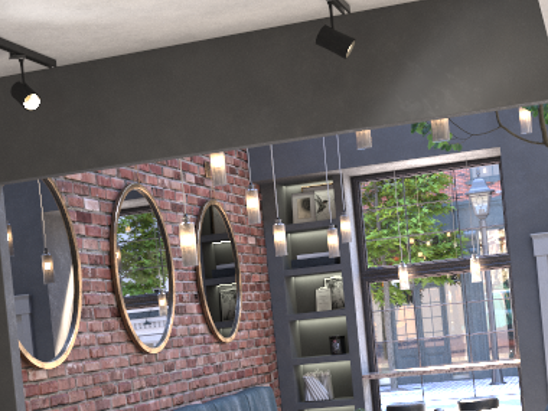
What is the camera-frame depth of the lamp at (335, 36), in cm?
509.2
